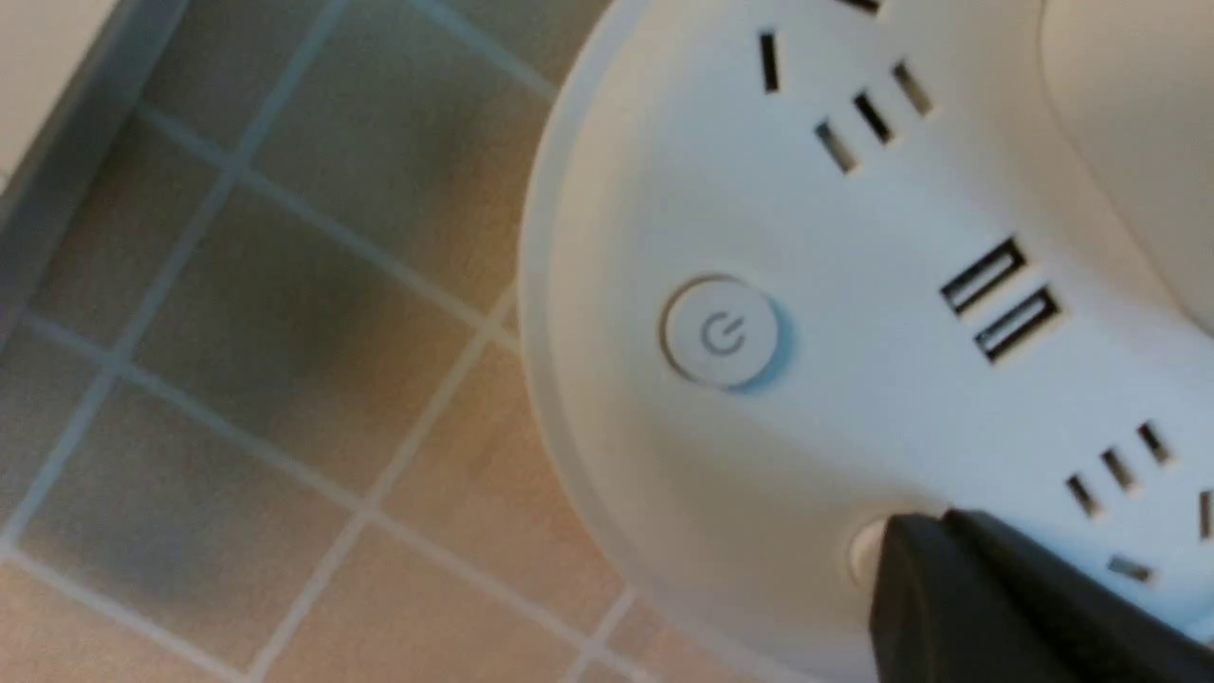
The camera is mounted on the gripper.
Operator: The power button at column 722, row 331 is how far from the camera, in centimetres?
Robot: 11 centimetres, roughly.
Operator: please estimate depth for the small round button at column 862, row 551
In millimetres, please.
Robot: Depth: 121 millimetres.
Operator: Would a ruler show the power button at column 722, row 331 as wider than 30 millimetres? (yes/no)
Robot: no
